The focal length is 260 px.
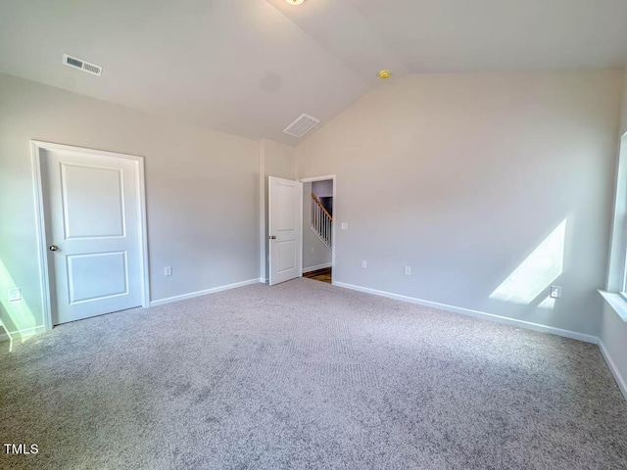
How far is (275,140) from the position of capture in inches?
183

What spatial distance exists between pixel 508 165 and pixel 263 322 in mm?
3363

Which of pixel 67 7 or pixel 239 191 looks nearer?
pixel 67 7

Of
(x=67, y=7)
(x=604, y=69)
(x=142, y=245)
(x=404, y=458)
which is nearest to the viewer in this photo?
(x=404, y=458)

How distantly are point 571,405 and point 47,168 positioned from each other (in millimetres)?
5060

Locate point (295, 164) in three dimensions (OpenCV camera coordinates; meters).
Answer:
(-0.36, -1.41, 5.11)

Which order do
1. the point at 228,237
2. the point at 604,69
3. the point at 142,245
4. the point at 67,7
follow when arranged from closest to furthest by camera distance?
1. the point at 67,7
2. the point at 604,69
3. the point at 142,245
4. the point at 228,237

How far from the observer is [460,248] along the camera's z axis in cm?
332

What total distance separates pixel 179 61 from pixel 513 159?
12.4ft

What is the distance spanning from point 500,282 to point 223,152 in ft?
14.0

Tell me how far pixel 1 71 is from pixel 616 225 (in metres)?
5.91

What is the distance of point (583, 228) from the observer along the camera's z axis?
103 inches

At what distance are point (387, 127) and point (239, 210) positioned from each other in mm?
2714

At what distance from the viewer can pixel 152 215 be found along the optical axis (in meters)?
3.46

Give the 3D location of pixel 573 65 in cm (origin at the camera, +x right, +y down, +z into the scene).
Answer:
(253, -165, 251)

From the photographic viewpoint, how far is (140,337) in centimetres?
267

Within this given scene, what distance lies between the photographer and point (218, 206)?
414cm

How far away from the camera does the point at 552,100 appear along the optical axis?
2697mm

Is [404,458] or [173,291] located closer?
[404,458]

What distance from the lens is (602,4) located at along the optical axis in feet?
5.90

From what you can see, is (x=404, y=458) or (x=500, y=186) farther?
(x=500, y=186)

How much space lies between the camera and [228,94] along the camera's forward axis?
334cm

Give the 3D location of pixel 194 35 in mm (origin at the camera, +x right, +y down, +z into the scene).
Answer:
(-1145, -1918, 2482)
